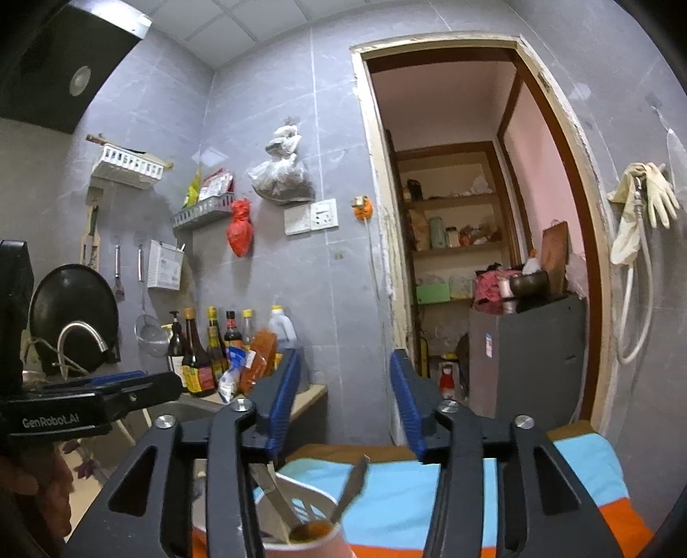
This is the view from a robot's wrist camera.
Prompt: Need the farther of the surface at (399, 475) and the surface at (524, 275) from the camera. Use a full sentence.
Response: Of the surface at (399, 475) and the surface at (524, 275), the more remote from the camera is the surface at (524, 275).

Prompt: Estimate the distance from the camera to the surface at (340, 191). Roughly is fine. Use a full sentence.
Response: The range from the camera to the surface at (340, 191) is 75 centimetres.

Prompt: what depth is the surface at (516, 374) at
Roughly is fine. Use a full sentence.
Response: From the lens, the surface at (516, 374) is about 88 centimetres away.

